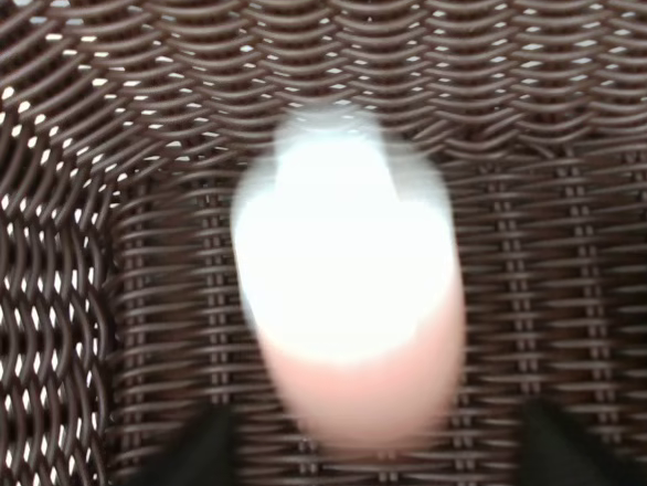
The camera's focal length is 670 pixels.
For alignment with the dark basket located at <555, 103>, how much vertical motion in the tool frame does the gripper need?
Options: up: 4 cm | down: 4 cm
up: 4 cm
How far is the dark basket located at <555, 103> in front of your fingers, counting only the gripper's forward direction?
Options: 6 cm | 9 cm
9 cm
Which way should I jog the tool to line it up with the dark basket located at <555, 103>, left or right?
Options: right | left
right
